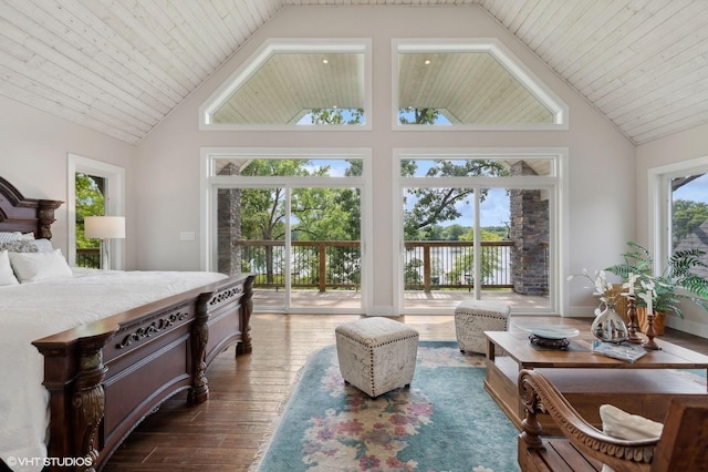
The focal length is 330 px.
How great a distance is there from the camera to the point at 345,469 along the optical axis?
164cm

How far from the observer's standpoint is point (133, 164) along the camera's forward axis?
4734 millimetres

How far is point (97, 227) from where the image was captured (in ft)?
12.1

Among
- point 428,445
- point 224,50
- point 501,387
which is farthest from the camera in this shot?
point 224,50

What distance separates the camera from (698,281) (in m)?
3.57

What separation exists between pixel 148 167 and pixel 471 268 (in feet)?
16.0

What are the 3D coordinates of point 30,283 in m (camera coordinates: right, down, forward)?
(-2.29, 0.33, 2.36)

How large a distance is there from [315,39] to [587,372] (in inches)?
192

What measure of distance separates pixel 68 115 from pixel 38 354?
11.8ft

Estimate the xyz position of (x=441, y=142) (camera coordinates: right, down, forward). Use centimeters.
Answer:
(124, -132, 468)

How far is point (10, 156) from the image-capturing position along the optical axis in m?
3.13

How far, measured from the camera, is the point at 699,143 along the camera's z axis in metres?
3.76

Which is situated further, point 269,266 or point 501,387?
point 269,266

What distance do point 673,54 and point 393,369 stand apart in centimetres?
404

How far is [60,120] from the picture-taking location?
362cm

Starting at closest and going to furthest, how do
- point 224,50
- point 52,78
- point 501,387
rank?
point 501,387 < point 52,78 < point 224,50

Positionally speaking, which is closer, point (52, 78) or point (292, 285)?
point (52, 78)

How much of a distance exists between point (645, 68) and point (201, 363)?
5106 mm

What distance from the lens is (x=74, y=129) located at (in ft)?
12.5

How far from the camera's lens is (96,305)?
5.29 feet

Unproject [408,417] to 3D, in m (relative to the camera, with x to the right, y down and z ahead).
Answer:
(0.34, 1.14, 2.09)

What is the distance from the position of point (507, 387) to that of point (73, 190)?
4.74 meters

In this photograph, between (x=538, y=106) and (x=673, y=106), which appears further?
(x=538, y=106)
